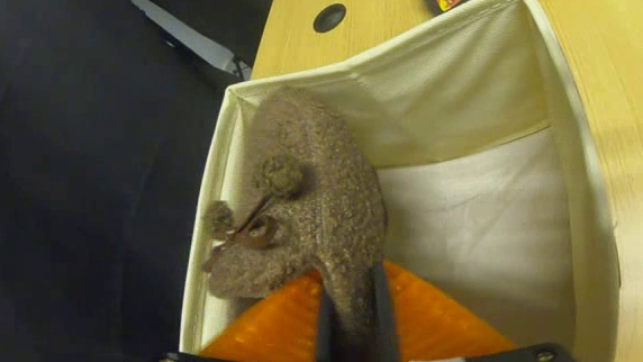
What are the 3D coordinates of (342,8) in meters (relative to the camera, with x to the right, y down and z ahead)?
(0.028, -0.290, 0.488)

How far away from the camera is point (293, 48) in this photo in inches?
20.54

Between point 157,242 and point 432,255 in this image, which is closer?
point 432,255

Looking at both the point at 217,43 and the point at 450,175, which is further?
the point at 217,43

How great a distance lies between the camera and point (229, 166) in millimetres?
226

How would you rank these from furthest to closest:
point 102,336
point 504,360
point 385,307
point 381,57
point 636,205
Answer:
point 102,336, point 636,205, point 381,57, point 385,307, point 504,360

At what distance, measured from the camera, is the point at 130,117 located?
0.696 m

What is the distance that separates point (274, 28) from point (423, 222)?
478mm

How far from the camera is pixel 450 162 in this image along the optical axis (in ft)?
0.917

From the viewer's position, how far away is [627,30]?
224mm

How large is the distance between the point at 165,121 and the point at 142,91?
0.309 feet

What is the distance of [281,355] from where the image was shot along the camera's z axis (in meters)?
0.090

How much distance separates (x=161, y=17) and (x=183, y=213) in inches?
22.31

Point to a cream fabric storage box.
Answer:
(574, 155)

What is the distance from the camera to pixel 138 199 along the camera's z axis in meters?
0.718

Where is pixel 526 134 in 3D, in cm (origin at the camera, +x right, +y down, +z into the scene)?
(14.7, -3.4, 23.5)

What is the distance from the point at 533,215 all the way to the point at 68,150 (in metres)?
0.742

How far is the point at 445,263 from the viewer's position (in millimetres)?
264

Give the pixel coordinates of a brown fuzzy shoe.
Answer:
(310,200)
